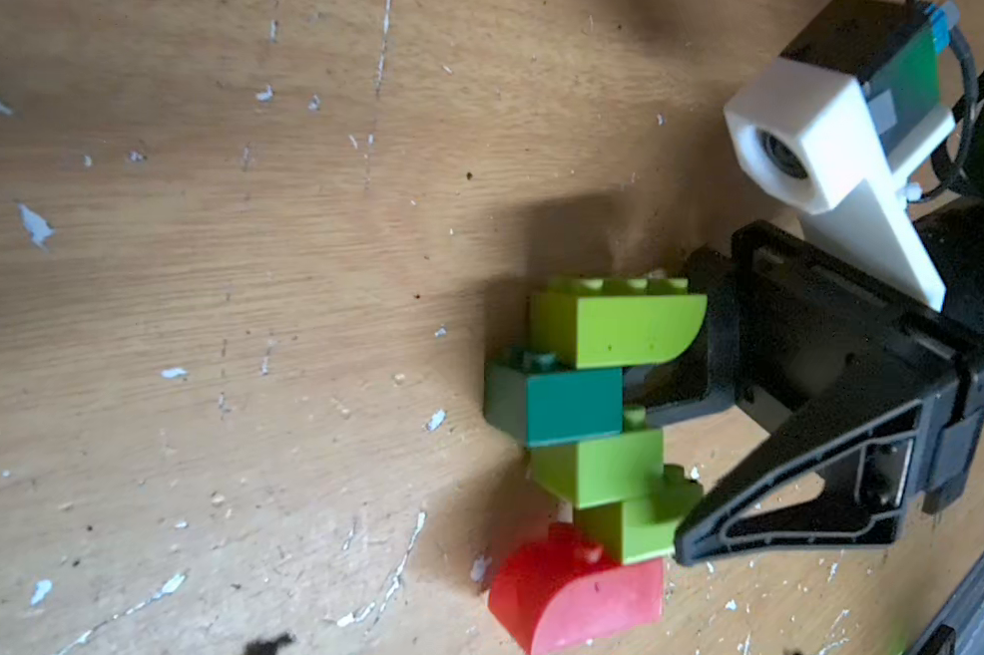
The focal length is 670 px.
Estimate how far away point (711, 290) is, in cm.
24.2
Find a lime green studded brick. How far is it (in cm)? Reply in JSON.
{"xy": [599, 321], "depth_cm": 20.8}
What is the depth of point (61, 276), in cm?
13.9
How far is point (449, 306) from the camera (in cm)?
20.5
